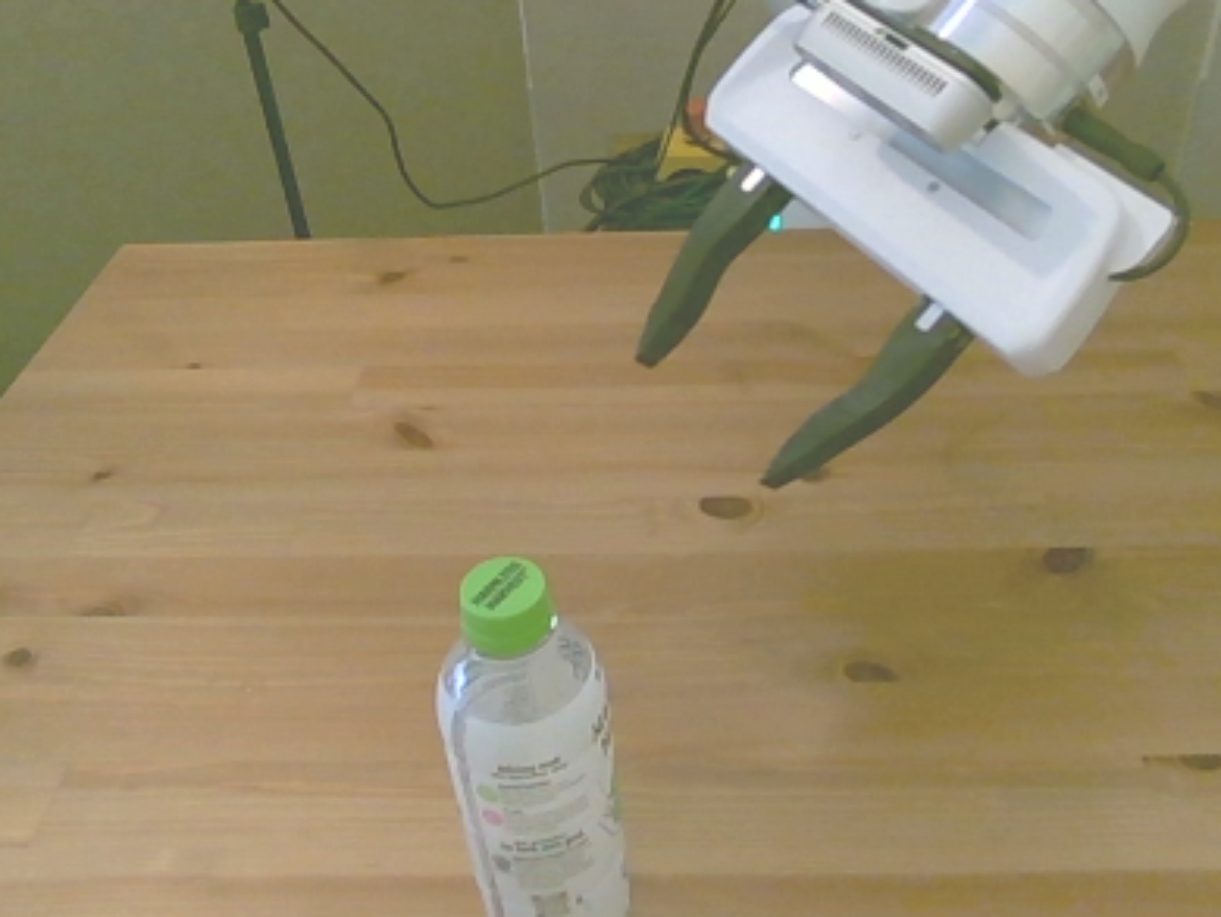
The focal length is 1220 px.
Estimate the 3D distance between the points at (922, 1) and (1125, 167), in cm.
10.2
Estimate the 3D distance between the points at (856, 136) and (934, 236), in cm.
6.1
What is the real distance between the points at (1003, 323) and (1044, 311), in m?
0.015
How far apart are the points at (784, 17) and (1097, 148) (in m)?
0.149
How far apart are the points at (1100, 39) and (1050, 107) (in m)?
0.031
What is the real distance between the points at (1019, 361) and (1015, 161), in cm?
7.7
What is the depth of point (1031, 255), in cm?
45.0
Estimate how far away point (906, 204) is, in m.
0.483
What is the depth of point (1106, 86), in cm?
47.6
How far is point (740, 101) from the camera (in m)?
0.542
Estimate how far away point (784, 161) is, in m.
0.519
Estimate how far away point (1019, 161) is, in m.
0.464
